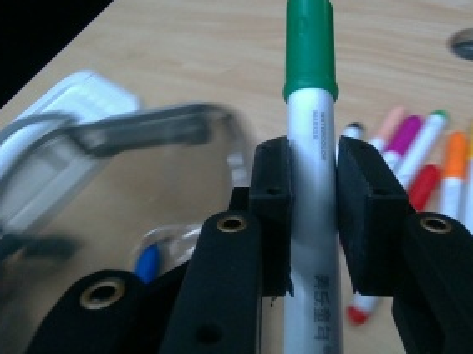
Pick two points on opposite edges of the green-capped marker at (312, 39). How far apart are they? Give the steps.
Actual span ≈ 1.6 cm
Edge pixels: (288, 39), (333, 39)
Span in the image = 333 - 288 = 45 px
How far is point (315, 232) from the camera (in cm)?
9.2
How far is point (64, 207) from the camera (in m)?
0.374
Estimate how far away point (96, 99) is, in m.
0.451
